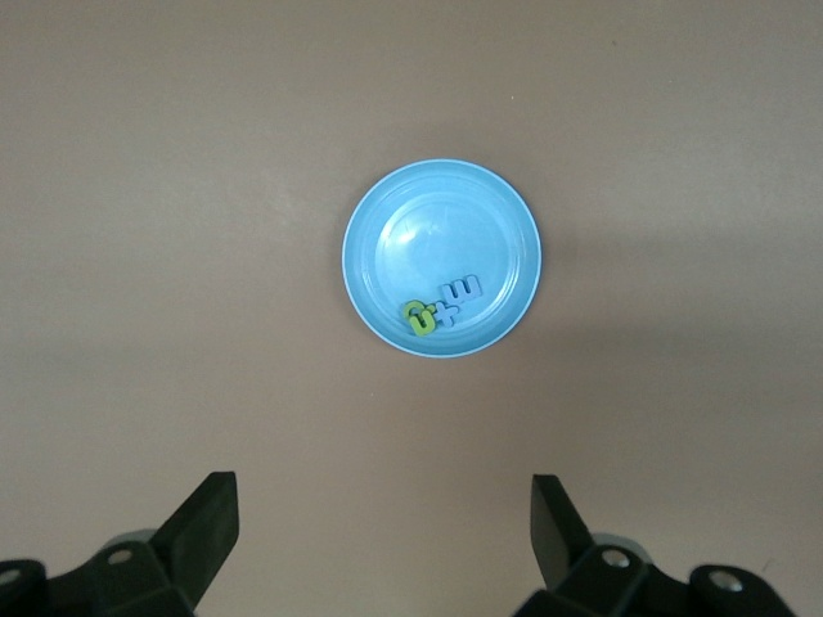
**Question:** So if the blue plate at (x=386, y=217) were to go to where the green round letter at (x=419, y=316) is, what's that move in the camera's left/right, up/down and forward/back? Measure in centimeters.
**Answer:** 3.5 cm to the right, 10.2 cm down, 1.2 cm forward.

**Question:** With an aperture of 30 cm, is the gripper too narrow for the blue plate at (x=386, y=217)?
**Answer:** No.

